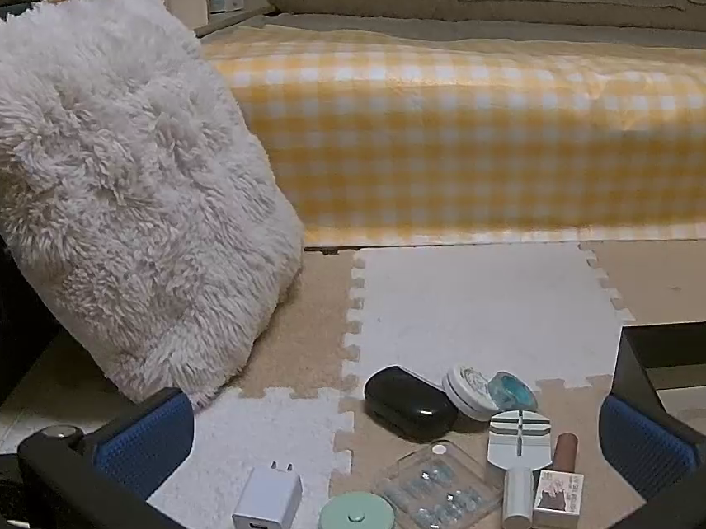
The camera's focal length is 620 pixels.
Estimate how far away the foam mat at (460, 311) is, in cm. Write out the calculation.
True size ≈ 28.8 cm
Endpoints: (359, 305), (626, 321)
Size in pixels = √((626 - 359)² + (321 - 305)²) = 267 px
Distance from the camera = focal length · true size / size in pixels = 620 · 28.8 / 267 = 66.9 cm
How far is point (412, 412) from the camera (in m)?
0.47
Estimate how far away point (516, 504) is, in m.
0.38
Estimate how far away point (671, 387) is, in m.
0.50
